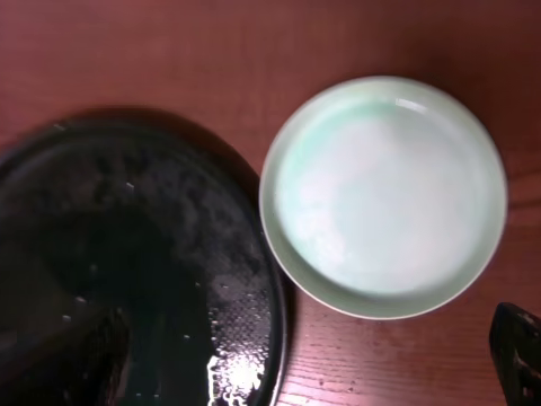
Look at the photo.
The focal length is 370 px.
Relative to the gripper, the top plate @ column 384, row 179 is on the right.
The axial distance from the jaws to the top plate @ column 384, row 179 is 8.3 inches.
